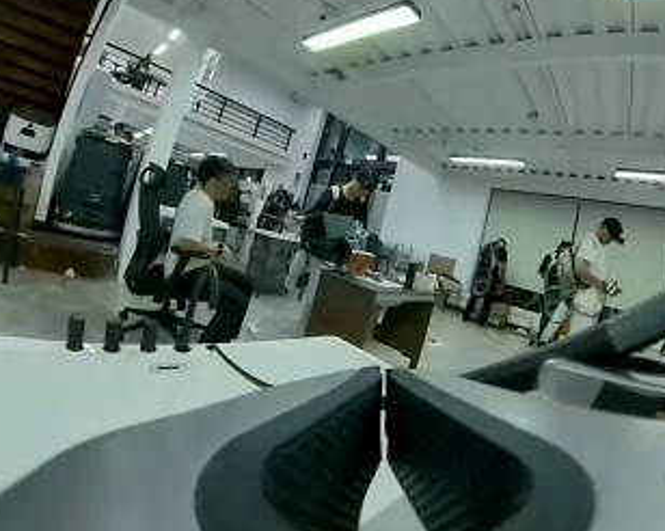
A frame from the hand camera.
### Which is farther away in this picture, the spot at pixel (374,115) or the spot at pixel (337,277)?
The spot at pixel (374,115).

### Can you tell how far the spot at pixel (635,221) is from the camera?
3.6 m.

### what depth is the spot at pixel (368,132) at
4.6 m.

